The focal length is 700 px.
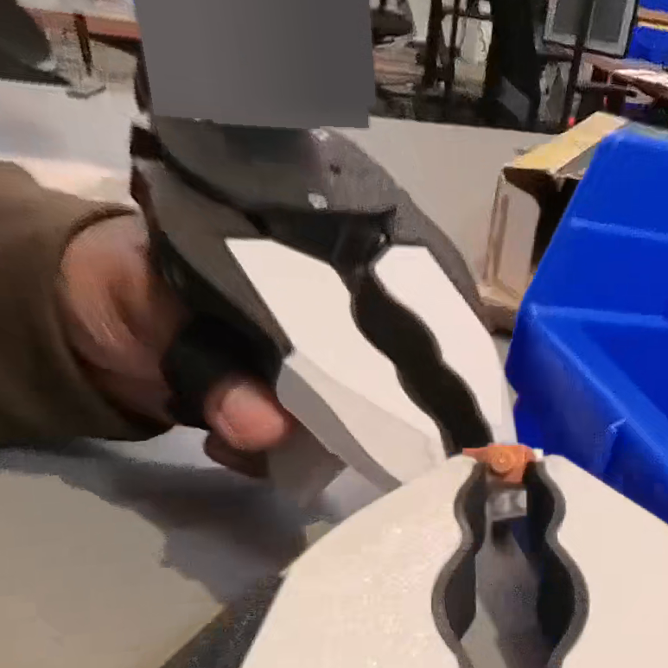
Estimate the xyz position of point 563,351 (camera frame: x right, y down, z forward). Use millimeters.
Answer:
(66, 4, 194)

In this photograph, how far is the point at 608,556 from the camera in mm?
89

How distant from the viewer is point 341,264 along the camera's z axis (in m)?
0.238

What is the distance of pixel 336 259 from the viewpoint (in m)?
0.236

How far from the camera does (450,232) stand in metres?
0.594

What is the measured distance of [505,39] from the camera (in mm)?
2697

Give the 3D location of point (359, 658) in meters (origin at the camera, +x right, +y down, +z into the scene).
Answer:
(0.003, 0.038, 0.077)

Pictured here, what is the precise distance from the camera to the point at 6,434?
0.298 meters

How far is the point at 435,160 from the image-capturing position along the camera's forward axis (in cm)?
78.2

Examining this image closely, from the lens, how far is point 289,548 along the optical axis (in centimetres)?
26.2

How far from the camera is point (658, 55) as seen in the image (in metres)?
2.892
